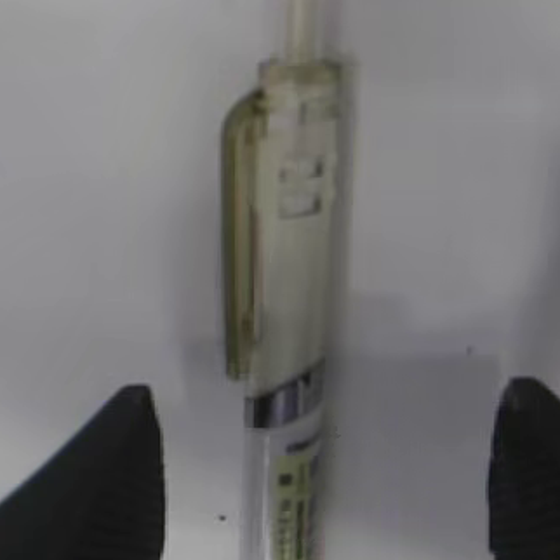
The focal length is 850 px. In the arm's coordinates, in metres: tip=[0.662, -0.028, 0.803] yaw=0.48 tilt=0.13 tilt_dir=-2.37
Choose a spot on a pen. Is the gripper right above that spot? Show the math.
Pen: at (280, 129)
Where the gripper would land: (322, 396)
Gap right in the image ≈ -0.007 m
Gap up in the image ≈ 0.039 m
Image right, in the arm's axes = (cos(yaw), sin(yaw)) = (cos(0.48), sin(0.48)) = (0.887, 0.462)
Image up, in the arm's axes = (-sin(yaw), cos(yaw)) = (-0.462, 0.887)
Move = gap right × image right + gap up × image up = -0.007 × (0.887, 0.462) + 0.039 × (-0.462, 0.887) = (-0.024, 0.031) m
Goal = tip + move = (0.662, -0.028) + (-0.024, 0.031) = (0.638, 0.003) m
Distance to move = √((-0.024)² + 0.031²) = 0.039 m
Lined up (within 0.02 m)? 0.039 ≥ 0.02, so no
